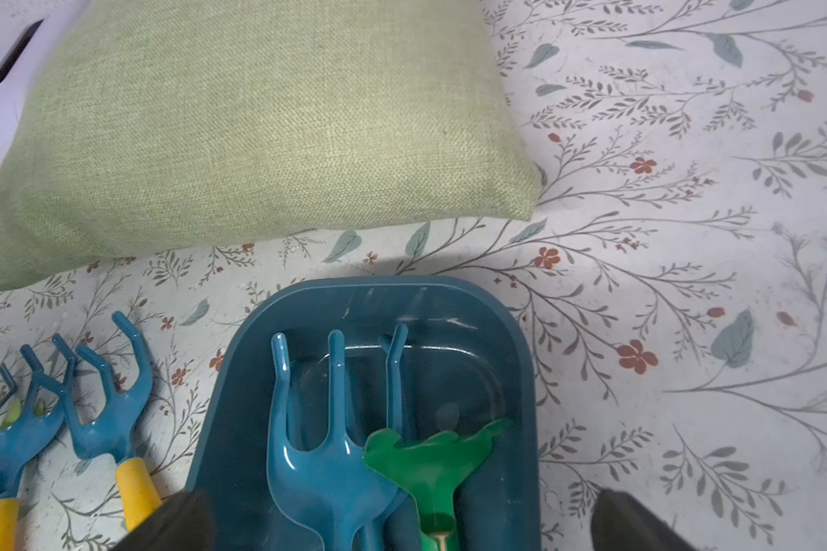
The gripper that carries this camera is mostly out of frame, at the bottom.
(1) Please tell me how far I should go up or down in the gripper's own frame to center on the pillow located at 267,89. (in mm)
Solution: up: 73 mm
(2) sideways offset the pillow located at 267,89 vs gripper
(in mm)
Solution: left: 79 mm
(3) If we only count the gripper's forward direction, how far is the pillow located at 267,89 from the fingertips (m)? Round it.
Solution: 0.20 m
